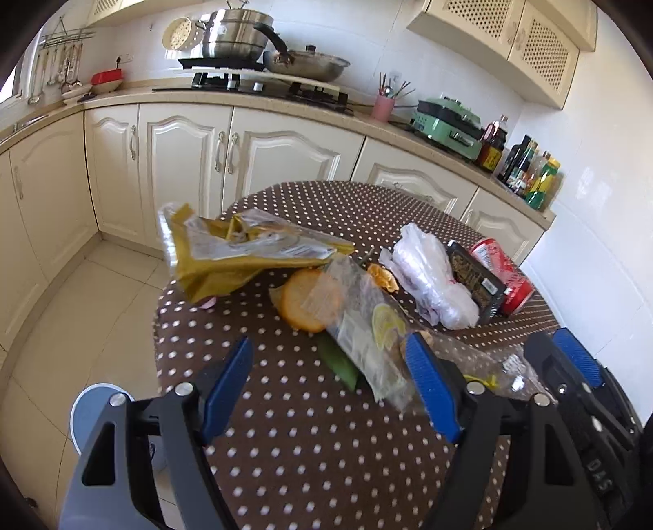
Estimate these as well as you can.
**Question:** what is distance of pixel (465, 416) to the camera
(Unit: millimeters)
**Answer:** About 62mm.

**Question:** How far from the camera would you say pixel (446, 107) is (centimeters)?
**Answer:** Somewhere near 65.2cm.

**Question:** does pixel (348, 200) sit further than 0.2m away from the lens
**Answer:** yes

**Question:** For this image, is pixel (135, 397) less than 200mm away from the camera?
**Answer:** no

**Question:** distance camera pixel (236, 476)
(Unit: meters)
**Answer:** Around 0.091m.

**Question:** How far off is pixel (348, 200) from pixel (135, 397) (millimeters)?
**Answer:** 879mm

